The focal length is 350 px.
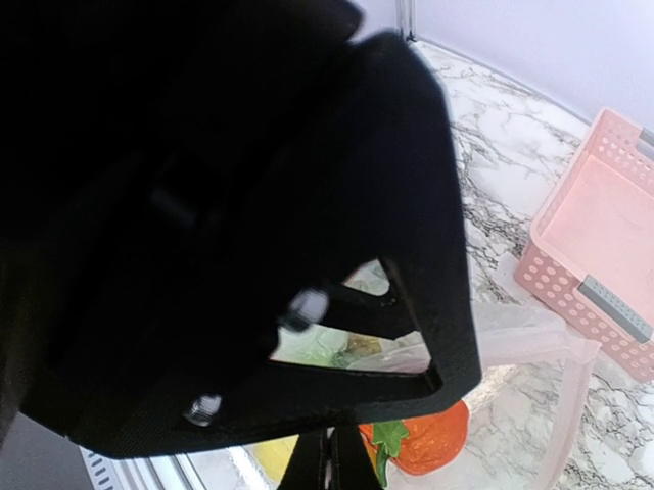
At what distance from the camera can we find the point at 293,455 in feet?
0.22

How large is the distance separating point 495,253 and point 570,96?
383 millimetres

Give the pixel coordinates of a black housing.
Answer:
(204, 204)

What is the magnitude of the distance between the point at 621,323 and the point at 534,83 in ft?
1.63

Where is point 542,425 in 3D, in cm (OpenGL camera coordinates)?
(19.7, -16.2, -24.0)

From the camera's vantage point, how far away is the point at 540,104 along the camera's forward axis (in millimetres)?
477

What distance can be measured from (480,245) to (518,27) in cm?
43.8

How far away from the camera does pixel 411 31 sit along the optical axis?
687 millimetres

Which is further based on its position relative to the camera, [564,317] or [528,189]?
[528,189]

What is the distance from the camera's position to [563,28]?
1.312ft

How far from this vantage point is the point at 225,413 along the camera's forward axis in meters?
0.05

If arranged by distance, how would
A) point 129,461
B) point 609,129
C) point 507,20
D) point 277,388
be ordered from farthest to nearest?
1. point 507,20
2. point 609,129
3. point 129,461
4. point 277,388

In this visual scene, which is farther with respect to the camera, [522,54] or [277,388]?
[522,54]

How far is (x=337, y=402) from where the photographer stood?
6.3cm

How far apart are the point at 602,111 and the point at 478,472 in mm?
443

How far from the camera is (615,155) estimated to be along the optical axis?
361 mm

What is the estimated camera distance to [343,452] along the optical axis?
0.07 metres

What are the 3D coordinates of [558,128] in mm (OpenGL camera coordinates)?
(370, 177, -440)
